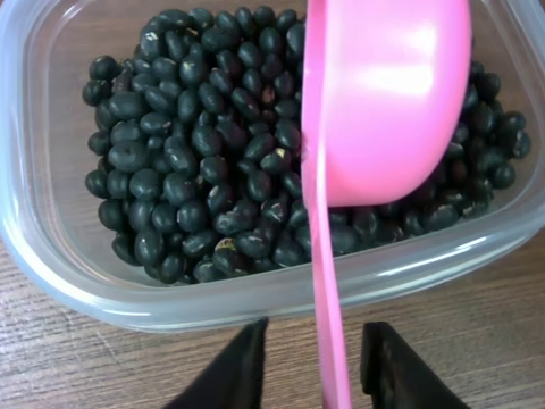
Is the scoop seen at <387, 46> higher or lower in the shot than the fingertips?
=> Higher.
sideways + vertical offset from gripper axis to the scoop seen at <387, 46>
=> 14 millimetres right / 69 millimetres up.
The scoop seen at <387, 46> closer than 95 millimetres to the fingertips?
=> Yes.
